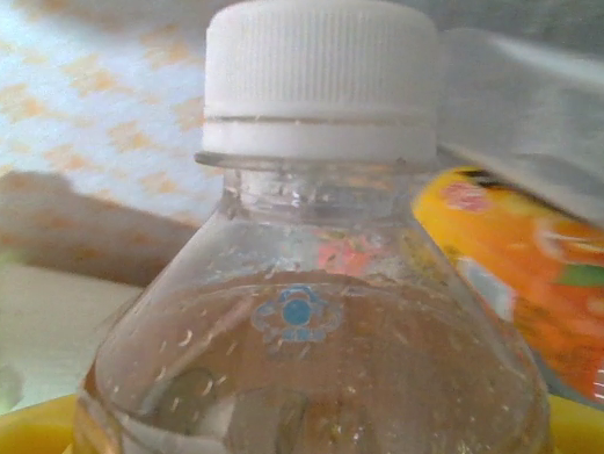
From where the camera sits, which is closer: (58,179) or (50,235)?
(58,179)

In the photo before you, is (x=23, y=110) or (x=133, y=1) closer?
(x=133, y=1)

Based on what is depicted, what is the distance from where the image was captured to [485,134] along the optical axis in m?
0.19

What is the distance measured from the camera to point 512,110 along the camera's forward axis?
0.18 meters

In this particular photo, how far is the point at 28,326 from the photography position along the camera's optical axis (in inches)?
20.76

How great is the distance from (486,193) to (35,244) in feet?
2.40

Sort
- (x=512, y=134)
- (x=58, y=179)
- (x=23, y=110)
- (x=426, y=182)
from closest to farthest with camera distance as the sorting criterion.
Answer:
(x=512, y=134), (x=426, y=182), (x=23, y=110), (x=58, y=179)

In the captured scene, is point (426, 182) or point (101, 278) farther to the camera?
point (101, 278)

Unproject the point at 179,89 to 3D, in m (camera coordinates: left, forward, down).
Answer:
(0.147, 0.540, -0.163)

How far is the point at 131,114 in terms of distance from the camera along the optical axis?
55.9cm

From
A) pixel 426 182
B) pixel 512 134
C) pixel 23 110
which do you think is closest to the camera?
pixel 512 134

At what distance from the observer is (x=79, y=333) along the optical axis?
1.835ft

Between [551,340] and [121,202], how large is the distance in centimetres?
63.2

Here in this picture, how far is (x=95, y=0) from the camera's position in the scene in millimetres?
445

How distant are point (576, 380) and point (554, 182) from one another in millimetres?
76

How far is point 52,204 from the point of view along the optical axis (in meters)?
0.67

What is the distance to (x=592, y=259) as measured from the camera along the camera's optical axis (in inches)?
6.86

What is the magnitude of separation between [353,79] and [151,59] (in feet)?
1.62

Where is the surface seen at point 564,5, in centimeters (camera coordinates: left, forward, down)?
(-15.7, 26.8, -13.3)

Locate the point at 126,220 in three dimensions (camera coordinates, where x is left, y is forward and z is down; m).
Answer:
(0.277, 0.717, -0.011)

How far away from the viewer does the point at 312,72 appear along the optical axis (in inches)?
2.82

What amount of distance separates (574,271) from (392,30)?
14.7 centimetres
